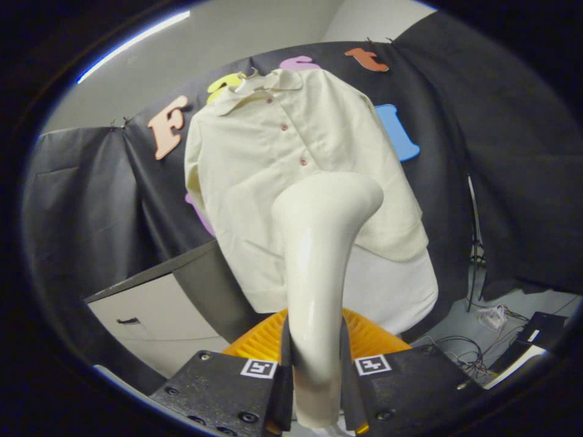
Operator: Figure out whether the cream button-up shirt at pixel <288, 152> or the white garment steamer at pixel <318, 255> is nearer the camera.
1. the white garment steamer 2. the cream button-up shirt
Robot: 1
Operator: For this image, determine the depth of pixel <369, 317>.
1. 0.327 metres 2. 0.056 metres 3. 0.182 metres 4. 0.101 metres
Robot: 1
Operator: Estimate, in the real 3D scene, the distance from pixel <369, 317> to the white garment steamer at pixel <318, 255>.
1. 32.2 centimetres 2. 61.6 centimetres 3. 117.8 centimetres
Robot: 1
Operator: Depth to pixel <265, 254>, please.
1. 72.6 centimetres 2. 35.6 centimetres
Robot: 2
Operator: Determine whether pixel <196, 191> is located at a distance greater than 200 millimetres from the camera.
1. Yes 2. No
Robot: 1
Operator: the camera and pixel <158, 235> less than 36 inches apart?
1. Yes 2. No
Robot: 1
